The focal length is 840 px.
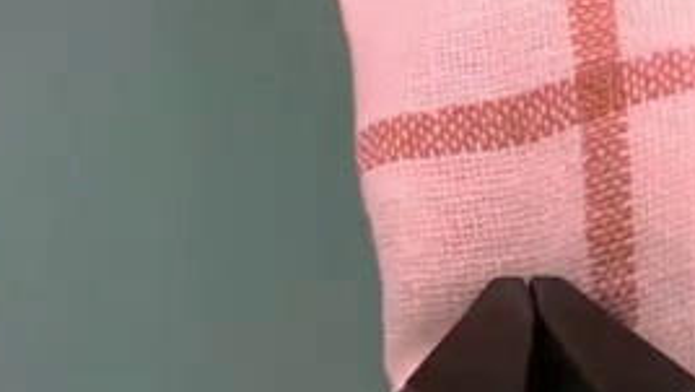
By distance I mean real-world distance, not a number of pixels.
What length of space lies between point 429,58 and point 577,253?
0.120 feet

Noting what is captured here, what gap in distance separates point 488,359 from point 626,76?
50 millimetres

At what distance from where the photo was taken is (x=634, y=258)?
0.103 metres

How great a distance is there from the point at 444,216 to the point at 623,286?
0.084 ft

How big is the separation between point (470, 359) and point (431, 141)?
4.5 cm

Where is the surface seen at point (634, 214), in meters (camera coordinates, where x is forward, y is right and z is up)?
(0.104, 0.037, -0.002)

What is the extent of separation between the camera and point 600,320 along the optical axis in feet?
0.290

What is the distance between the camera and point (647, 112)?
10.7 centimetres

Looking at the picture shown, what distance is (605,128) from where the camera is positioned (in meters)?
0.109

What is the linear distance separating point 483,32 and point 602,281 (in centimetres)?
4.0

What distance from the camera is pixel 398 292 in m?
0.113

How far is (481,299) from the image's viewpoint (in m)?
0.097

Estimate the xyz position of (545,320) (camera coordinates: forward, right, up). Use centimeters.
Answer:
(9.0, 2.2, -1.4)

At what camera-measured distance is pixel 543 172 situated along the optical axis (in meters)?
0.110

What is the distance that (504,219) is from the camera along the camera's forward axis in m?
0.110

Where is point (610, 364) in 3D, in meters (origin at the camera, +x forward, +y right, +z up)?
(0.077, 0.025, -0.016)

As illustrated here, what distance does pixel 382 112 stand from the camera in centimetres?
12.2
